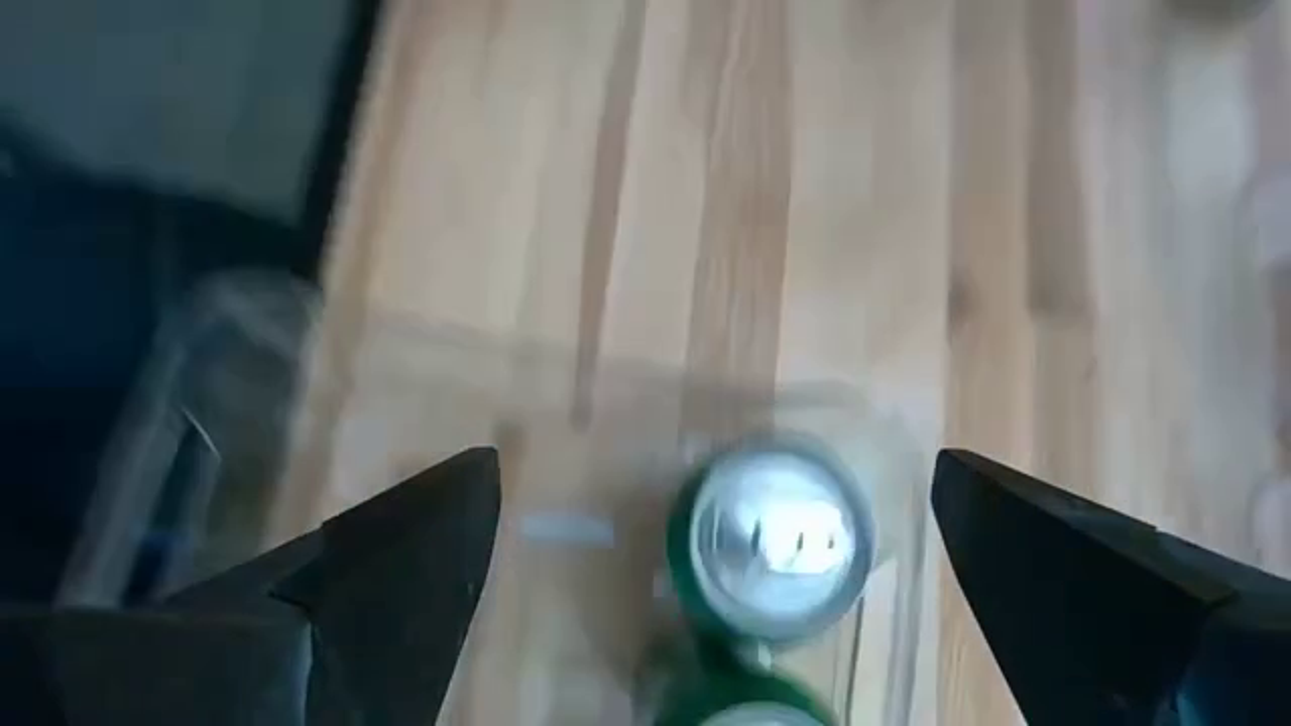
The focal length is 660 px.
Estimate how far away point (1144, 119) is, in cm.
36.6
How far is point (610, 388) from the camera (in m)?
0.318
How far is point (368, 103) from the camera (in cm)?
34.1
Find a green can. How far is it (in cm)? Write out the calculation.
Location: (769, 521)
Edges: (769, 436), (769, 644)
Span in the image = 644 − 436 = 208 px
Physical span ≈ 5.7 cm
Distance from the camera = focal length × physical span / span in the image = 660 × 5.7 / 208 = 18.1 cm
